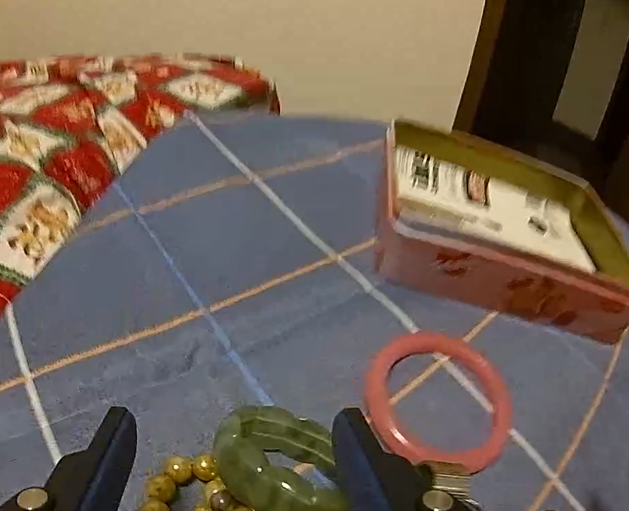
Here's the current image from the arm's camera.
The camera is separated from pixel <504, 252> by 0.225 meters.
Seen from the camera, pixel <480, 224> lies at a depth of 0.320 meters.
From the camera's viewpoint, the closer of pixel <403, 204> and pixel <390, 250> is pixel <390, 250>.
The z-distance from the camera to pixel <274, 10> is 1.236 meters.
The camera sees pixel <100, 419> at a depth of 0.144 meters.
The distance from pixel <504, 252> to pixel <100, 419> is 0.220 meters.
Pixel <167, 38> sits 1.324 meters from the camera.
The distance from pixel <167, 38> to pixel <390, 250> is 1.446 meters.
